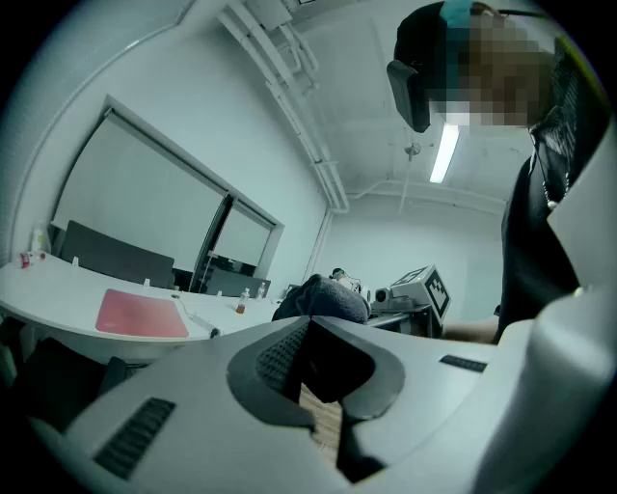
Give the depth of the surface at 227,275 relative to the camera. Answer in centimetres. 102.4 centimetres from the camera.
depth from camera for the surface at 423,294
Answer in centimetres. Around 16.3 centimetres.
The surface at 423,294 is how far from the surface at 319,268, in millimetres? Estimated: 2367 millimetres.
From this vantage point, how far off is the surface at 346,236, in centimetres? Maybe 251.5 centimetres.
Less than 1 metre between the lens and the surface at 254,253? No
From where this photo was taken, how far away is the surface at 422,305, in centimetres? It's roughly 16.0 centimetres from the lens.
